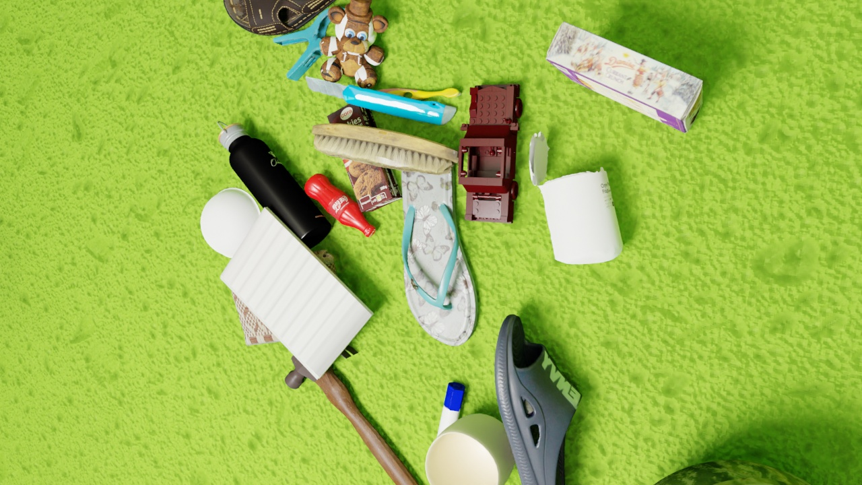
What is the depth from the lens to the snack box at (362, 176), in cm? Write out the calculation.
Edges: (345, 105), (383, 206)
Physical size across the view ~ 14.7 cm
Apparent size = sqrt((383 - 345)**2 + (206 - 105)**2) = 108 px
Focal length ~ 620 px
Depth = focal length * physical size / apparent size = 620 * 14.7 / 108 = 84.4 cm
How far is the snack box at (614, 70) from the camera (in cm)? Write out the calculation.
Edges: (551, 42), (699, 109)
Physical size across the view ~ 17.0 cm
Apparent size = sqrt((699 - 551)**2 + (109 - 42)**2) = 162 px
Depth = focal length * physical size / apparent size = 620 * 17.0 / 162 = 65.1 cm
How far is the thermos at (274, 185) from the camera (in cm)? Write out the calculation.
Edges: (224, 126), (318, 242)
Physical size across the view ~ 21.7 cm
Apparent size = sqrt((318 - 224)**2 + (242 - 126)**2) = 149 px
Depth = focal length * physical size / apparent size = 620 * 21.7 / 149 = 90.3 cm
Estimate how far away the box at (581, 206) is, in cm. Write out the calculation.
Edges: (540, 132), (573, 264)
Physical size across the view ~ 15.7 cm
Apparent size = sqrt((573 - 540)**2 + (264 - 132)**2) = 136 px
Depth = focal length * physical size / apparent size = 620 * 15.7 / 136 = 71.6 cm
